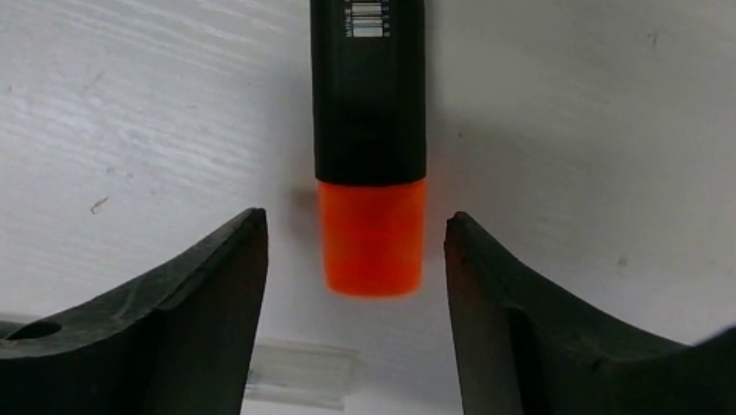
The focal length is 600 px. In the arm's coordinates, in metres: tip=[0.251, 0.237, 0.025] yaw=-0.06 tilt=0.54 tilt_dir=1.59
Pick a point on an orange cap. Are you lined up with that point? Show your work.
Orange cap: pixel (374, 242)
Going straight down, the gripper lands at: (354, 225)
Error right in the image ≈ 0.005 m
Error up in the image ≈ -0.002 m
Image right, in the arm's axes = (cos(yaw), sin(yaw)) = (cos(-0.06), sin(-0.06)) = (0.998, -0.060)
Image up, in the arm's axes = (-sin(yaw), cos(yaw)) = (0.060, 0.998)
Move = error right × image right + error up × image up = 0.005 × (0.998, -0.060) + (-0.002) × (0.060, 0.998) = (0.005, -0.002) m
New position = tip + move = (0.251, 0.237) + (0.005, -0.002) = (0.256, 0.235) m
Length of the move = √(0.005² + (-0.002)²) = 0.005 m
Lined up (within 0.02 m)? 0.005 < 0.02, so yes
